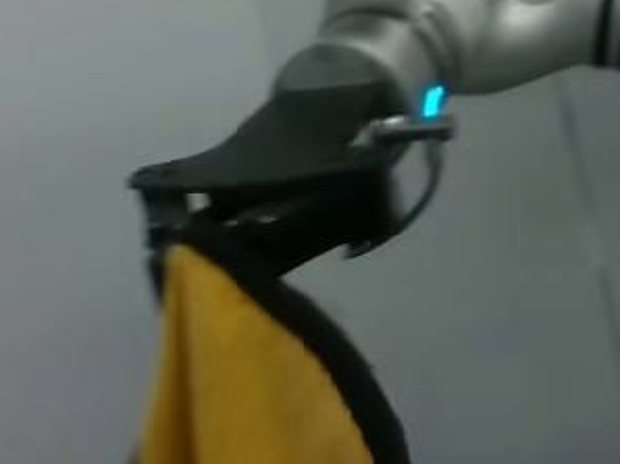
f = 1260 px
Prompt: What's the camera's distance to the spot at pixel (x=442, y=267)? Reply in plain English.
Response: In camera coordinates, the spot at pixel (x=442, y=267) has a depth of 139 cm.

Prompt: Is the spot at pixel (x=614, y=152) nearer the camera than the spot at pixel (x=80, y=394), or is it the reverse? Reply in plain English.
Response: Comparing the spot at pixel (x=614, y=152) and the spot at pixel (x=80, y=394), the smaller distance from the camera belongs to the spot at pixel (x=80, y=394).

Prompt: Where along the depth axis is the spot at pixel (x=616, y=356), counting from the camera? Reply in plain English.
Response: Measured from the camera, the spot at pixel (x=616, y=356) is 141 cm away.

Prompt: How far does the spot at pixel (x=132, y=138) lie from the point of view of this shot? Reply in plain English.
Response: The spot at pixel (x=132, y=138) lies at roughly 92 cm from the camera.

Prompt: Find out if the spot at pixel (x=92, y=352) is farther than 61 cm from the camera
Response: yes

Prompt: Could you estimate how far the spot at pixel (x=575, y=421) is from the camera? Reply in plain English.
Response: The camera is separated from the spot at pixel (x=575, y=421) by 141 cm.

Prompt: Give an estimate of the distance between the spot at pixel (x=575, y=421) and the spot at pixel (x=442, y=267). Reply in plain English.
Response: Measured point to point, the spot at pixel (x=575, y=421) and the spot at pixel (x=442, y=267) are 22 cm apart.

